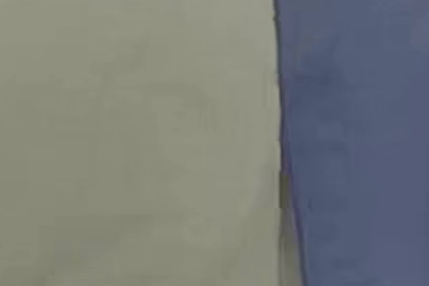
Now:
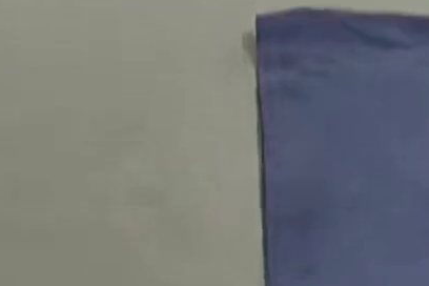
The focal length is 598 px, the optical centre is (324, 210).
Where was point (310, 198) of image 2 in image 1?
[328, 74]
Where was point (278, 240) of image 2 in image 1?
[298, 109]
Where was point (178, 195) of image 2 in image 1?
[201, 83]
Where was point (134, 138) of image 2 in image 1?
[157, 44]
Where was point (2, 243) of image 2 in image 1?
[34, 139]
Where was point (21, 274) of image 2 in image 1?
[53, 161]
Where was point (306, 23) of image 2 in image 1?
out of view
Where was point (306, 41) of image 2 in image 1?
out of view
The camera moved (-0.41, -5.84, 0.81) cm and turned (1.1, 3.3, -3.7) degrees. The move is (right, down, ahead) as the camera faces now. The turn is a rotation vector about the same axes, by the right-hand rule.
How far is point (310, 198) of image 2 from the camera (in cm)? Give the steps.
Same point in image 1: (328, 74)
Lens distortion: small
Corrected for the turn = (328, 74) rotated by (-1.1, -3.3, 3.7) degrees = (302, 85)
Disparity in y = 85 − 198 = -113 px
Pixels from centre = 85 − 210 = -125 px
Depth = (focal length × move down − pixels from centre × move ahead) ÷ disparity = (598 × (-5.84) − (-125) × 0.81) ÷ (-113) = (-3492.32 − (-101.25)) ÷ (-113) = -3391.07 ÷ (-113) = 30.0 cm
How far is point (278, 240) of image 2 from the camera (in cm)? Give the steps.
Same point in image 1: (298, 109)
Lens distortion: small
Corrected for the turn = (298, 109) rotated by (-1.1, -3.3, 3.7) degrees = (270, 118)
Disparity in y = 118 − 240 = -122 px
Pixels from centre = 118 − 210 = -92 px
Depth = (focal length × move down − pixels from centre × move ahead) ÷ disparity = (598 × (-5.84) − (-92) × 0.81) ÷ (-122) = (-3492.32 − (-74.52)) ÷ (-122) = -3417.8 ÷ (-122) = 28.0 cm
